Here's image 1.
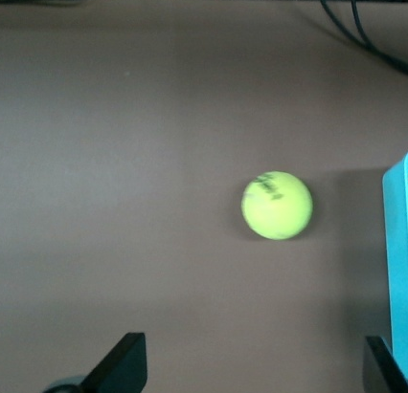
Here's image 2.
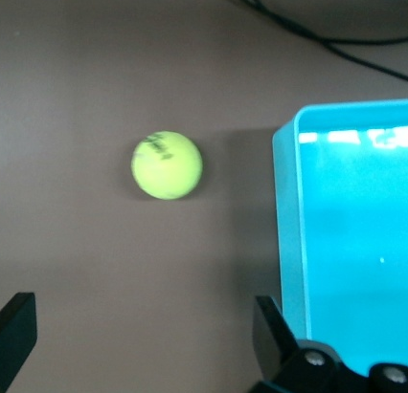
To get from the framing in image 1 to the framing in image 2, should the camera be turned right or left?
right

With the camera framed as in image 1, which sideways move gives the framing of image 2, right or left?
right

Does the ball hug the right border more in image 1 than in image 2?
yes

